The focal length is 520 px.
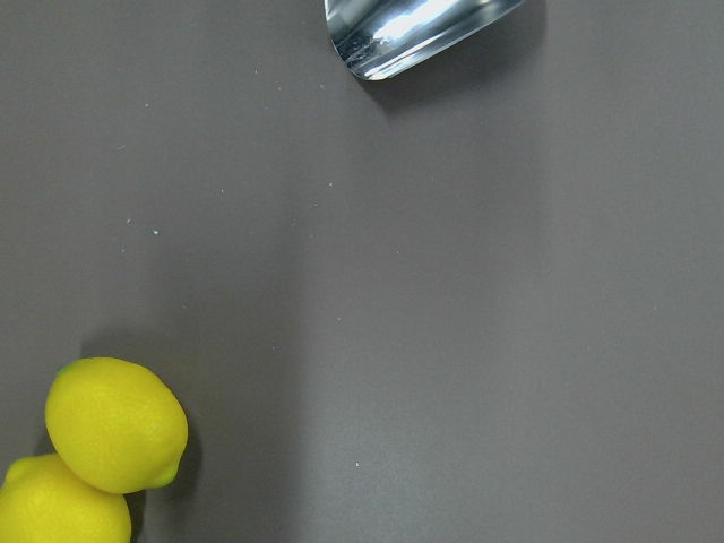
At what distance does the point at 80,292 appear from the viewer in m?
0.346

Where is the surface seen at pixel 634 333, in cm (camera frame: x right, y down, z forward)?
(17.1, 4.0, 33.0)

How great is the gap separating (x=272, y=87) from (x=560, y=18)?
18.7 centimetres

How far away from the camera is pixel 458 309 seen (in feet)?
1.097

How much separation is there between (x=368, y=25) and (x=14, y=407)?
0.340m

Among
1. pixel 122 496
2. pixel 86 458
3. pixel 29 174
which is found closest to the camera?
pixel 86 458

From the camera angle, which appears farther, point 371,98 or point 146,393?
point 371,98

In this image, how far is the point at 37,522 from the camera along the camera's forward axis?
0.927 ft

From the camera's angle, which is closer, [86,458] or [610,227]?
[86,458]

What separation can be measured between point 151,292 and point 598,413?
0.299 m

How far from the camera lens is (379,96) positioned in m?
0.334

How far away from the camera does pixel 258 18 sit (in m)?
0.338

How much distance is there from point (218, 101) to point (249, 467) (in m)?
0.240

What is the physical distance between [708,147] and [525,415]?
0.667 feet

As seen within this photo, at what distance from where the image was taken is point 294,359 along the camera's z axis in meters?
0.340

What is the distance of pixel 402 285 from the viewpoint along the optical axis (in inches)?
13.22

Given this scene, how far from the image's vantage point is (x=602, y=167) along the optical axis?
32.8 cm

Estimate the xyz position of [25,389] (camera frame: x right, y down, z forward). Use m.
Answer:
(-0.226, 0.080, 0.349)

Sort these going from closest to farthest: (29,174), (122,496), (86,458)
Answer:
1. (86,458)
2. (122,496)
3. (29,174)

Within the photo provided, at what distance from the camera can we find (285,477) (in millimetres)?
342

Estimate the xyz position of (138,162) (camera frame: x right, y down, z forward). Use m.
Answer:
(-0.147, -0.070, 0.343)

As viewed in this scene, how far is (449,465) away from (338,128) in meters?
0.228

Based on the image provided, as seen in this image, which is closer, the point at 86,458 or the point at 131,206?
the point at 86,458
